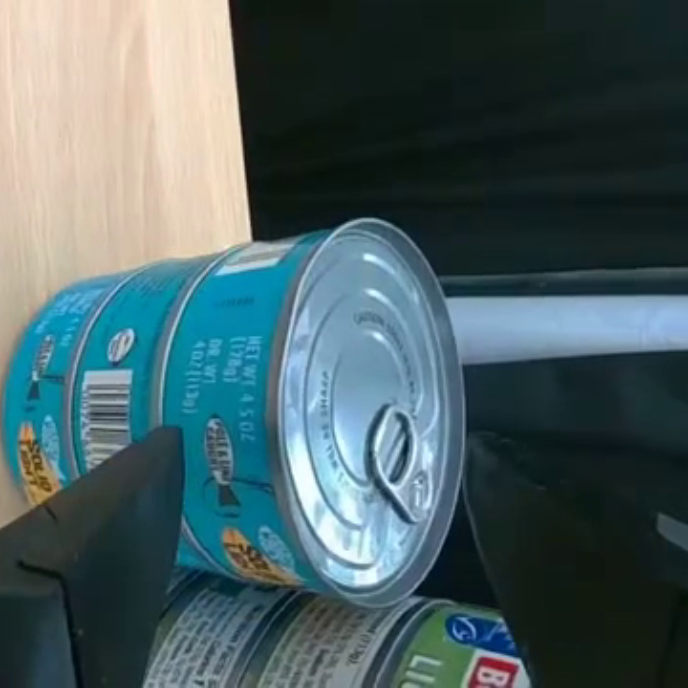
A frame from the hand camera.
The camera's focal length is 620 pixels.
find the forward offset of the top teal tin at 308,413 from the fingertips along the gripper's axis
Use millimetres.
9 millimetres
